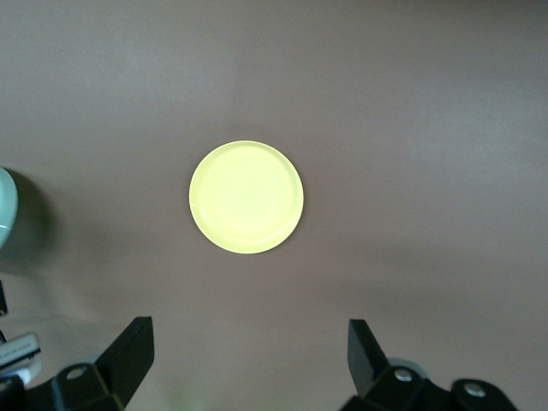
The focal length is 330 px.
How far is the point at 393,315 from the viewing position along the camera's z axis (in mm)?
584

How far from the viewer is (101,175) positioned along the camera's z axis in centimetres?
55.6

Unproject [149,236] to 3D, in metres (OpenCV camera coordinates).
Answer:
(-0.220, 0.052, 0.573)

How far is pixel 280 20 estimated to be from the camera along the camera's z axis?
0.506 meters

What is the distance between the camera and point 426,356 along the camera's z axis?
23.45 inches

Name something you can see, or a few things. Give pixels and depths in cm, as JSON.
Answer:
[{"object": "yellow plate", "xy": [246, 197], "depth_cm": 55.0}]

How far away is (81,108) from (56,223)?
0.205m

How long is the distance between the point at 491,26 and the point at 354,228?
37.2cm

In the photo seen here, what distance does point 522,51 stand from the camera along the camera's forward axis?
50.4cm

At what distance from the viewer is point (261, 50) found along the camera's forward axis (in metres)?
0.515

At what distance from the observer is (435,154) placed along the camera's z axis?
0.535 metres

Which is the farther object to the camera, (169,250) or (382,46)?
(169,250)

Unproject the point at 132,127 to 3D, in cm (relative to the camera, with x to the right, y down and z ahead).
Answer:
(-23.6, -13.1, 54.1)

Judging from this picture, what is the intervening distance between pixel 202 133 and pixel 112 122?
149 mm

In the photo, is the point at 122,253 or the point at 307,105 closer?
the point at 307,105

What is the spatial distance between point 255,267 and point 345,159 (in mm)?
238

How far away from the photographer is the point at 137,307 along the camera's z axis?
597 millimetres
